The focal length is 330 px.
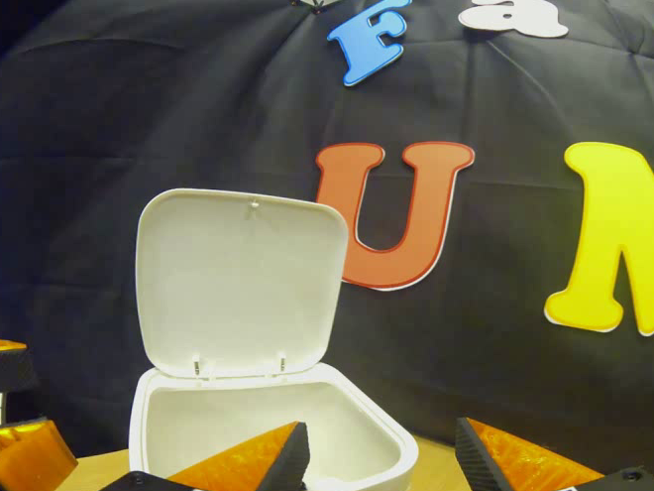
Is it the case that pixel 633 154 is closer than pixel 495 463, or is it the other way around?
pixel 495 463

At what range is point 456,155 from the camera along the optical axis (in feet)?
1.639

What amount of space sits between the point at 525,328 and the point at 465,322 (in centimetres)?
9.8

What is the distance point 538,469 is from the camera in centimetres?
6.3

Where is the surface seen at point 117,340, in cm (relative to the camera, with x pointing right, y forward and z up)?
(-53.6, 63.3, -23.4)

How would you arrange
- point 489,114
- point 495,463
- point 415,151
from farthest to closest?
point 415,151 → point 489,114 → point 495,463

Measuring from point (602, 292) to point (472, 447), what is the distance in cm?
38.7

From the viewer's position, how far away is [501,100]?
0.453 metres

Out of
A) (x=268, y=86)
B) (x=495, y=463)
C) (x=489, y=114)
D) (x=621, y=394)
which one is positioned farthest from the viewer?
(x=268, y=86)

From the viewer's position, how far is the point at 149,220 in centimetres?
24.9

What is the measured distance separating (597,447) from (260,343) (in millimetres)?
554

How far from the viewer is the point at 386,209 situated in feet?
1.911

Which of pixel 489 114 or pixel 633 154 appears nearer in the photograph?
pixel 633 154

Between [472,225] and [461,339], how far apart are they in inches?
8.23

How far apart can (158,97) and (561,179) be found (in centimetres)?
90.8

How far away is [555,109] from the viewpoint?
0.386 m

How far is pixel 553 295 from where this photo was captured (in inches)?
14.24

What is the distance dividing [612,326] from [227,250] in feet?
1.625

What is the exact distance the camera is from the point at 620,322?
11.23 inches

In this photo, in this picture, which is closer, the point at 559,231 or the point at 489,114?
the point at 559,231

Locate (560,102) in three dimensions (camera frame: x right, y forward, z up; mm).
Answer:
(369, 381, 298)

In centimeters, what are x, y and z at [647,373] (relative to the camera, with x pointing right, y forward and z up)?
(44.8, 23.7, -19.0)

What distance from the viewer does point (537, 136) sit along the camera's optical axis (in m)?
0.405
